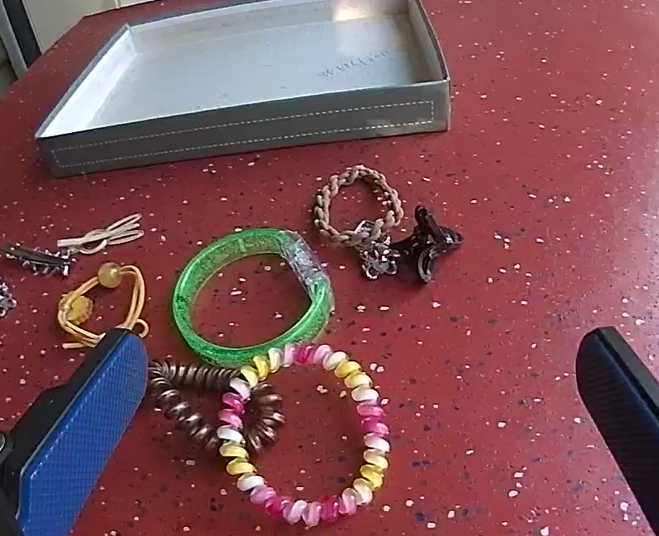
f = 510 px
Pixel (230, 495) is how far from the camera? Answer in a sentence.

It's roughly 7.2 in from the lens.

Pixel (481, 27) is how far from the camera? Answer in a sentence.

It's roughly 16.1 in from the lens.

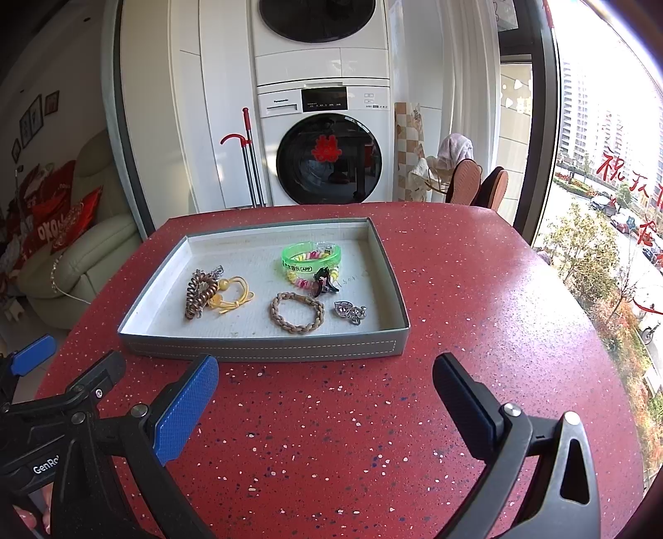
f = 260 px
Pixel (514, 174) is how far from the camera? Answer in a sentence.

It's roughly 42.6 in from the lens.

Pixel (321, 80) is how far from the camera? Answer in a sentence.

It's roughly 33.1 in from the lens.

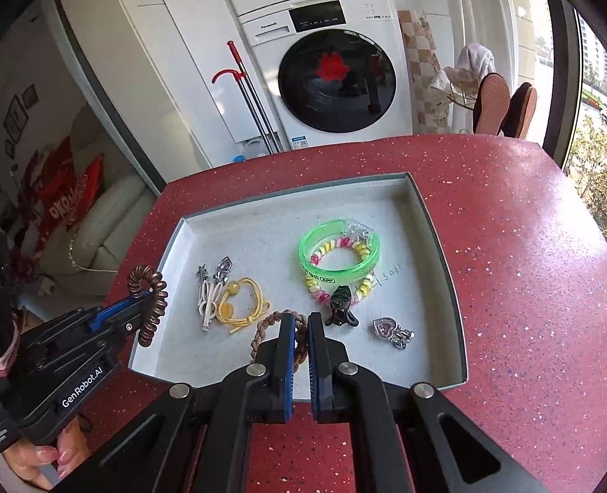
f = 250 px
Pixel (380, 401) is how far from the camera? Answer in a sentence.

It's roughly 2.4 in from the lens.

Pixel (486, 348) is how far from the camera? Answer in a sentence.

It's roughly 5.7 in from the lens.

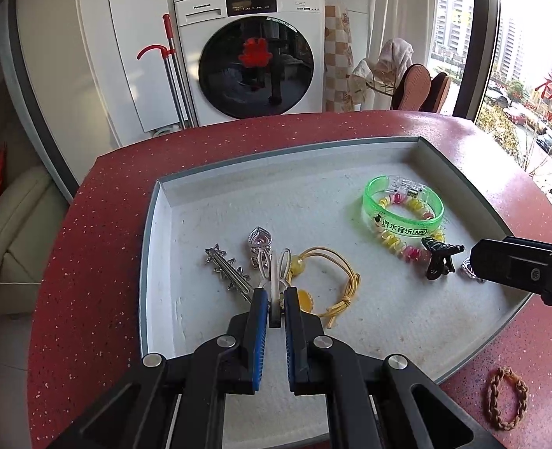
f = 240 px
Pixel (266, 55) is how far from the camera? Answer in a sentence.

It's roughly 31.8 in from the lens.

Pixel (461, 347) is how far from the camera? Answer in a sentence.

It's roughly 4.5 in from the lens.

